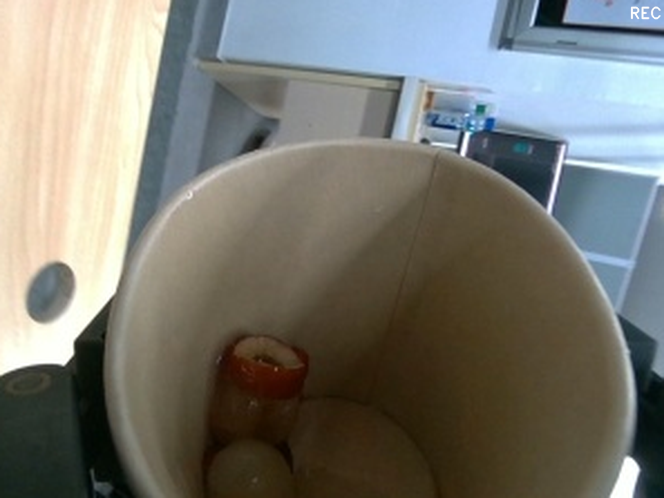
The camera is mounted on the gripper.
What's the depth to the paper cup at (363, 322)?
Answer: 13.9 cm
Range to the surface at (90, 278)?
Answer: 40.8 cm
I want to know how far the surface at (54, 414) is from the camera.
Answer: 5.8 cm
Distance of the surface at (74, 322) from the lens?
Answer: 40.1 cm
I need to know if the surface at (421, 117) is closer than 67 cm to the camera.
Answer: No
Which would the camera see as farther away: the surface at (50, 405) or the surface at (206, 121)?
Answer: The surface at (206, 121)
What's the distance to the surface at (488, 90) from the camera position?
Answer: 136.4 cm
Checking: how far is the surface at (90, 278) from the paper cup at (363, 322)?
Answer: 34.8 cm
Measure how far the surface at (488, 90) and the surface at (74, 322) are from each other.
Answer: 126.3 cm
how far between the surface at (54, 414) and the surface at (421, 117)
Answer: 148.8 cm
